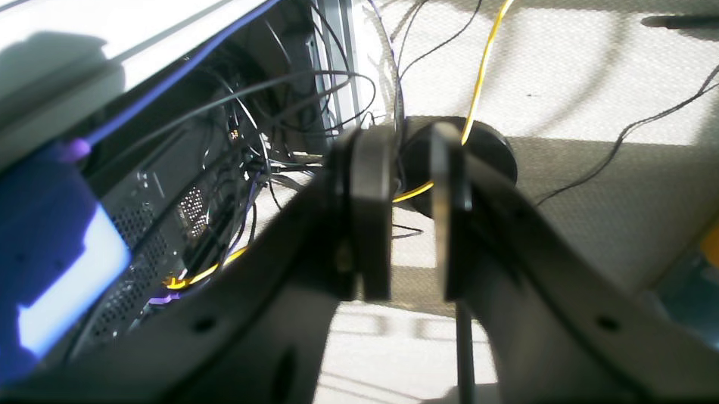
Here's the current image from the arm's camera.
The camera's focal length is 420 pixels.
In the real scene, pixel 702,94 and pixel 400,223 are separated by 54.6 centimeters, point to point.
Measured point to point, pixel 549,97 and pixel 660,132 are 20.0 centimeters apart.
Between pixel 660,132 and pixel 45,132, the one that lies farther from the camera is pixel 660,132.
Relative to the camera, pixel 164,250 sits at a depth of 54.2 centimeters.
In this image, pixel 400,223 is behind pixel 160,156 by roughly 28.7 centimeters.
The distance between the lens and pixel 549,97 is 62.9 centimeters.
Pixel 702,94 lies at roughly 57.5 centimeters from the camera.
